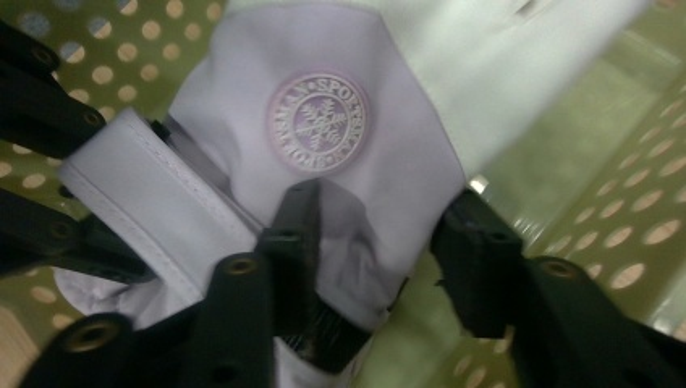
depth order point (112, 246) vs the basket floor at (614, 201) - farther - The basket floor at (614, 201).
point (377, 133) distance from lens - 0.090m.
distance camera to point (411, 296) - 0.155m.
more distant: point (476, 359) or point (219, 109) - Point (476, 359).
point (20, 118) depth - 0.102m.
